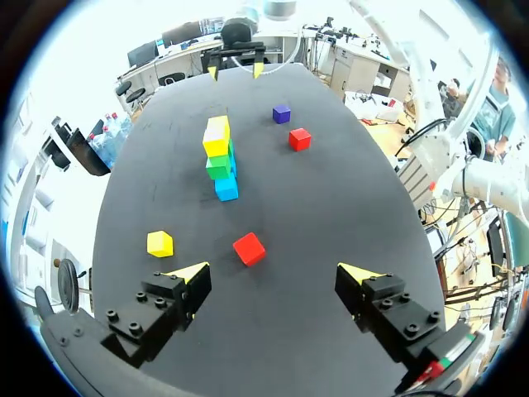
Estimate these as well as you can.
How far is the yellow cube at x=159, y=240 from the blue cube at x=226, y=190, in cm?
The distance is about 12.6 cm.
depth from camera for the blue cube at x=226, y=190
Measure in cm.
About 24.9 cm from the camera.
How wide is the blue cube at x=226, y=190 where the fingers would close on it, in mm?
I'd estimate 33 mm.
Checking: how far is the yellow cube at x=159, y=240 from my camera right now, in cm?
20.5 cm.
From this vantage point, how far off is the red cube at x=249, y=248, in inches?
About 8.1 in from the camera.
